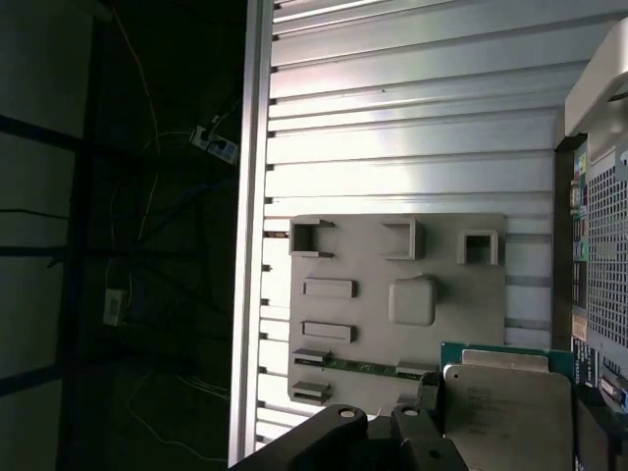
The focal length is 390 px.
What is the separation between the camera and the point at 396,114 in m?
0.38

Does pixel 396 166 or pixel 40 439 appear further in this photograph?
pixel 40 439

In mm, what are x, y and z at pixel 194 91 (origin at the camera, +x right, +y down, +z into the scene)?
(-434, -560, 1431)

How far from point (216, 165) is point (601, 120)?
127.7 centimetres

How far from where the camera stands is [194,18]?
1.45 meters

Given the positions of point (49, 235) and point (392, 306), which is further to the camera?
point (49, 235)

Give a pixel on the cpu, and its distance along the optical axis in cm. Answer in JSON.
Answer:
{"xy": [505, 396], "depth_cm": 15.0}

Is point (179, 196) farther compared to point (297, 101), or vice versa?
point (179, 196)

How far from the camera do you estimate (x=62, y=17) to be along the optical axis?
4.628ft

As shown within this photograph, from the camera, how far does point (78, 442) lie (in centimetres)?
155.1

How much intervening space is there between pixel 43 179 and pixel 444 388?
1.78 meters

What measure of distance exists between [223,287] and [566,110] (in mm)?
1215

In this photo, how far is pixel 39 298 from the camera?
58.92 inches

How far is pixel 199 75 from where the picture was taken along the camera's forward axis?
1.43m

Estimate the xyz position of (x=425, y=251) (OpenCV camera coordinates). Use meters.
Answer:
(0.104, 0.008, 0.356)

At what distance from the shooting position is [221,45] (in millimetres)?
1410

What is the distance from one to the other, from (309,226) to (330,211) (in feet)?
0.09

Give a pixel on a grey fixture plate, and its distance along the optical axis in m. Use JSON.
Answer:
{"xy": [392, 293], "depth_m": 0.248}

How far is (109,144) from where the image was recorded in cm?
155.8
